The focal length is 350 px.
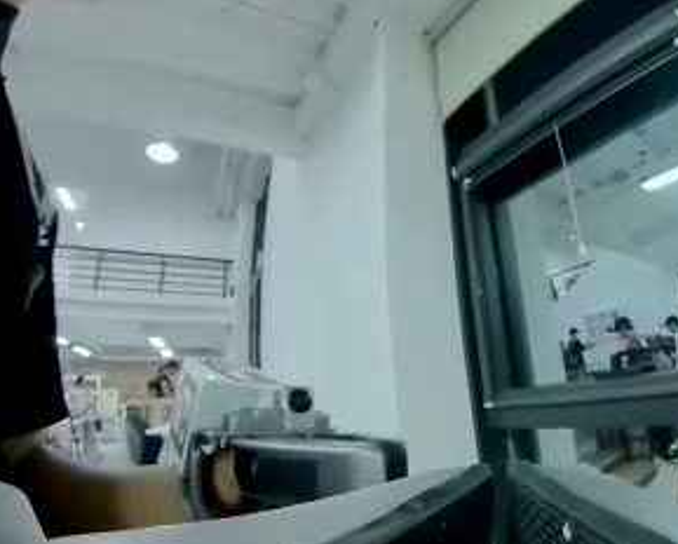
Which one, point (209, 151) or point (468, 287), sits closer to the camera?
point (468, 287)

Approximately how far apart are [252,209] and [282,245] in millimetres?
4505

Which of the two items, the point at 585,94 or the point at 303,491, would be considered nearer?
the point at 303,491

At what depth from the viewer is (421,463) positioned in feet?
2.742

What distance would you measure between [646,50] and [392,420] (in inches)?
43.50

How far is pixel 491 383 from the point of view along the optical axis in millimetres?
907

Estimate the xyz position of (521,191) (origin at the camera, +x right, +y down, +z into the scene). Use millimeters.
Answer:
(581, -282, 1045)

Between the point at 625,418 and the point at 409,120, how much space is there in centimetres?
111.0

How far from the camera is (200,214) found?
6.764m

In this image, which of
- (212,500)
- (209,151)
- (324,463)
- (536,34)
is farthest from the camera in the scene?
(209,151)

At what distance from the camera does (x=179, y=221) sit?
6.621m

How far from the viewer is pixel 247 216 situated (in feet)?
21.705

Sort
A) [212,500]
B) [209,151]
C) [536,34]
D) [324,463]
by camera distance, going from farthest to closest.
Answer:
1. [209,151]
2. [536,34]
3. [212,500]
4. [324,463]

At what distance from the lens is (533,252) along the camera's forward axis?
968 millimetres

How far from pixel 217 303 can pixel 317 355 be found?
538.3cm

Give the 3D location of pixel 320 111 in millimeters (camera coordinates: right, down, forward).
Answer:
(-143, -874, 1966)

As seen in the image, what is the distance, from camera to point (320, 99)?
6.233ft

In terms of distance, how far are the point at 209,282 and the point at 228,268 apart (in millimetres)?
404

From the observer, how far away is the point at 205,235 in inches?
264.61

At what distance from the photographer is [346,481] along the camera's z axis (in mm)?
148

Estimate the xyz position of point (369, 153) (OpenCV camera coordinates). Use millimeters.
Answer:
(86, -399, 1198)

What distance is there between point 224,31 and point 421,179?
4.584 ft

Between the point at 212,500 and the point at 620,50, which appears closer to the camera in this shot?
the point at 212,500
